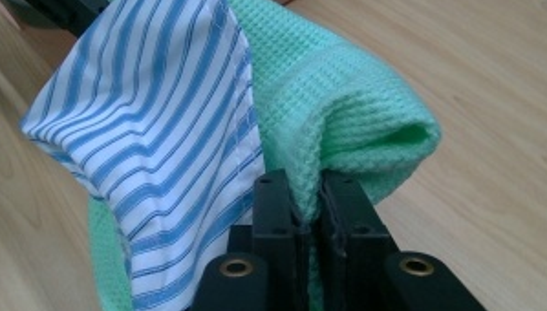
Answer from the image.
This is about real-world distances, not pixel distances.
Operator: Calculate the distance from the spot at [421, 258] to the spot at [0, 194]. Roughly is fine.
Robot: 28 cm
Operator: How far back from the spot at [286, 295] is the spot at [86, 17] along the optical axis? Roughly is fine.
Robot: 7 cm
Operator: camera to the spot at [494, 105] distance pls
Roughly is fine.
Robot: 31 cm
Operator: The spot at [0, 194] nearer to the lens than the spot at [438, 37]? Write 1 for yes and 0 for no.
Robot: 1
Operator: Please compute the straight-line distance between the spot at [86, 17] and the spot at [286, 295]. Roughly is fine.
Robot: 13 cm
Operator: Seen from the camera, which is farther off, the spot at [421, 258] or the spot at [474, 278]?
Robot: The spot at [474, 278]
